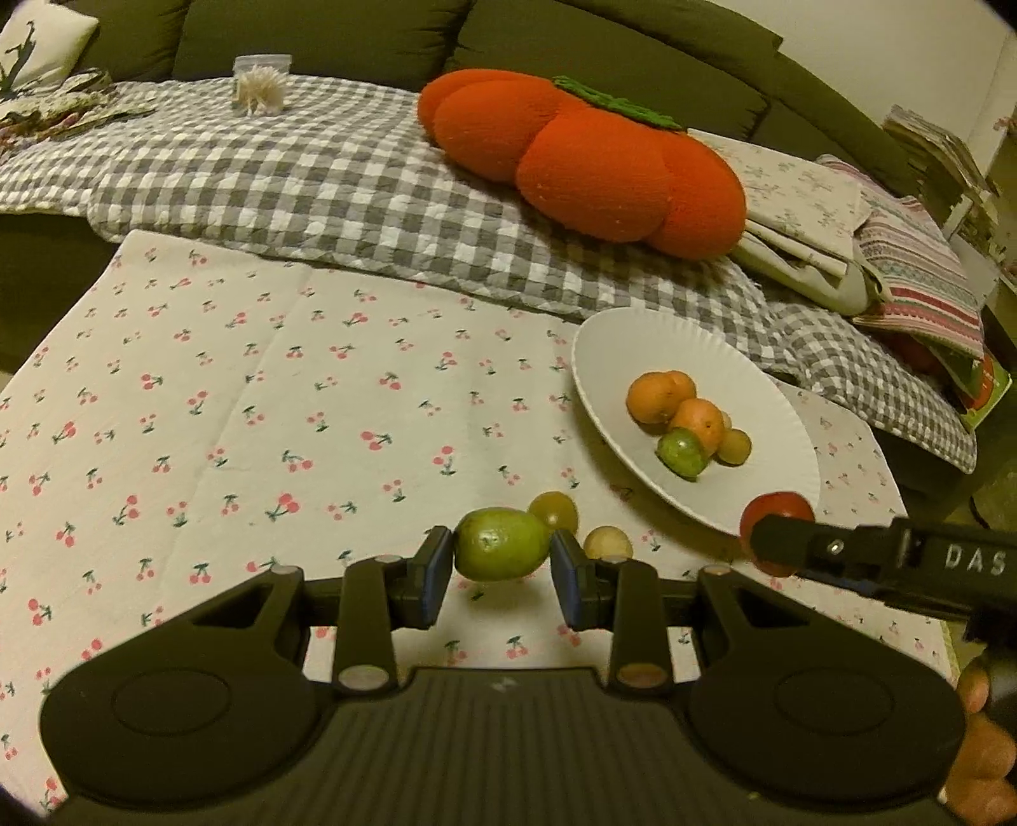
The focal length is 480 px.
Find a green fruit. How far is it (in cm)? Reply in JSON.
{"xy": [499, 543], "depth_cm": 15.0}
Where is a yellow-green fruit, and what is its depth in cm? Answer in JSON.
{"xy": [556, 509], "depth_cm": 23.7}
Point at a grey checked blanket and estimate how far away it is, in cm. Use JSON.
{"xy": [344, 182], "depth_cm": 33.8}
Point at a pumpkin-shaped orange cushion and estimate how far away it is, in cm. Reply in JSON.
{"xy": [609, 176], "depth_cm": 32.7}
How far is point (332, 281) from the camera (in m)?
0.338
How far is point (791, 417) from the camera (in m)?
0.342
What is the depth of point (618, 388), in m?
0.323
